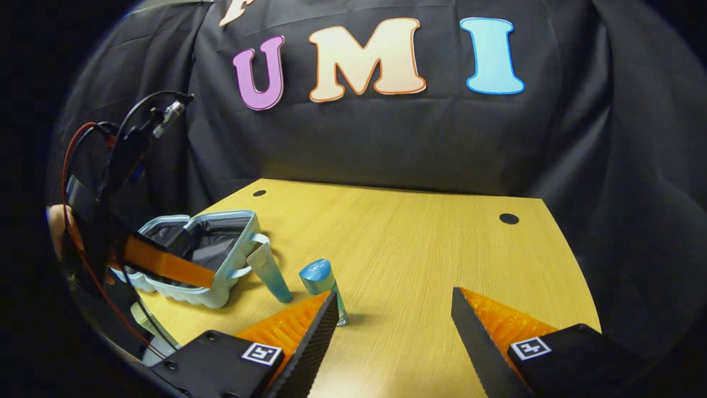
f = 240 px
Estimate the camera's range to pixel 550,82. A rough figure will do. Estimated at 402 mm.
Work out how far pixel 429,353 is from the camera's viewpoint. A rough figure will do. Depth: 246 mm.
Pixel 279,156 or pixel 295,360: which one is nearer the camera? Pixel 295,360 is closest.
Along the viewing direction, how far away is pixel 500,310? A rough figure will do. That's 98 mm.
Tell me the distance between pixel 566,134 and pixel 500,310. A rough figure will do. About 714 mm apart.
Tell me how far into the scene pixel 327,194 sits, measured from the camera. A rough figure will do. I'd estimate 775 mm.
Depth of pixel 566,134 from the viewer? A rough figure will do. 451 mm from the camera.
